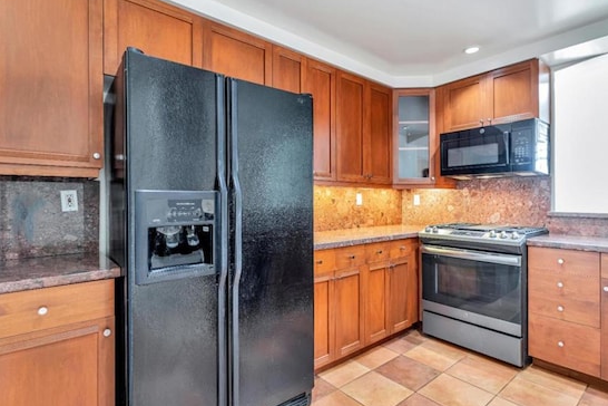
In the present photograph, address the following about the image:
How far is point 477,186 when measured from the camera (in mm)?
3328

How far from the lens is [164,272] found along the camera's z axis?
153 centimetres

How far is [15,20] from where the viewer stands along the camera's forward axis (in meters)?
1.59

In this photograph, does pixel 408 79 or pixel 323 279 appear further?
pixel 408 79

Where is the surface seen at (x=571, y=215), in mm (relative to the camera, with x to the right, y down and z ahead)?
(2176, 103, 2663)

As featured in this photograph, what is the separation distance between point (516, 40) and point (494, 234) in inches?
60.8

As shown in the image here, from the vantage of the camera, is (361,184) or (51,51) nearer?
(51,51)

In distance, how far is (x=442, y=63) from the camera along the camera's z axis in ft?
10.1

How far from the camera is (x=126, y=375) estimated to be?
57.5 inches

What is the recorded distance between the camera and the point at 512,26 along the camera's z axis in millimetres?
2390

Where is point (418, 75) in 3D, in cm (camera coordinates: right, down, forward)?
(115, -128, 336)

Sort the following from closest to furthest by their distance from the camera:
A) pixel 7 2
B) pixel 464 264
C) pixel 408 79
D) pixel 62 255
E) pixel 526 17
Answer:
pixel 7 2 < pixel 62 255 < pixel 526 17 < pixel 464 264 < pixel 408 79

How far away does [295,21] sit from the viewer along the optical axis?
2387mm

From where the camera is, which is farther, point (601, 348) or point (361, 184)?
point (361, 184)

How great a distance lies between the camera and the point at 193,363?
63.7 inches

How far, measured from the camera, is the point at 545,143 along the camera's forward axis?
106 inches

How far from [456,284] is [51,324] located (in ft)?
8.65

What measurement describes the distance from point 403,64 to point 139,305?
2893 mm

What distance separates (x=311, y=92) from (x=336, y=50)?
479mm

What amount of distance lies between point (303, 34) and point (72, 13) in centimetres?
145

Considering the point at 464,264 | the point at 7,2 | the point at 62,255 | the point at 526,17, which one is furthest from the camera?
the point at 464,264

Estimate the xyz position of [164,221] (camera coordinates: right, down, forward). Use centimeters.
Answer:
(-61, 8, 152)

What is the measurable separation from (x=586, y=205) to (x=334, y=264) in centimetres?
210
